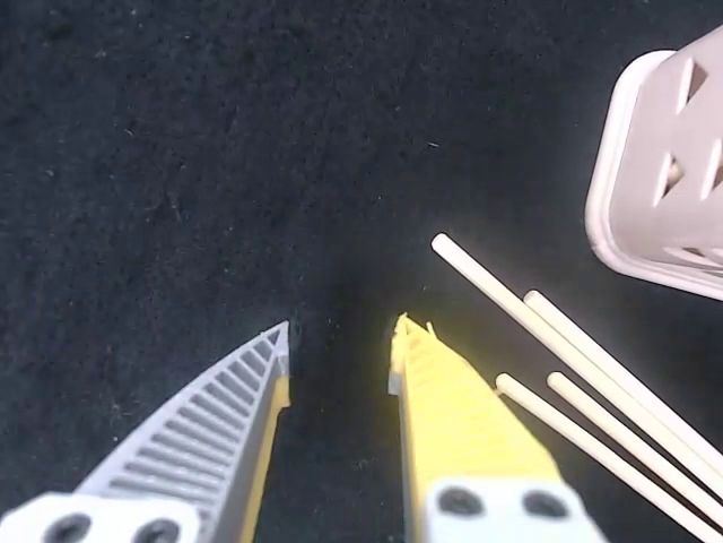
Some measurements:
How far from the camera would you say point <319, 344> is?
5.9 inches
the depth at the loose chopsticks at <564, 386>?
6.2 inches
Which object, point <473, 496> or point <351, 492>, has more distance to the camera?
point <351, 492>
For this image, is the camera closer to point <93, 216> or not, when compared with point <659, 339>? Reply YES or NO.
YES
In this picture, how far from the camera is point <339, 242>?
5.9 inches
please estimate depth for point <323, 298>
5.9 inches
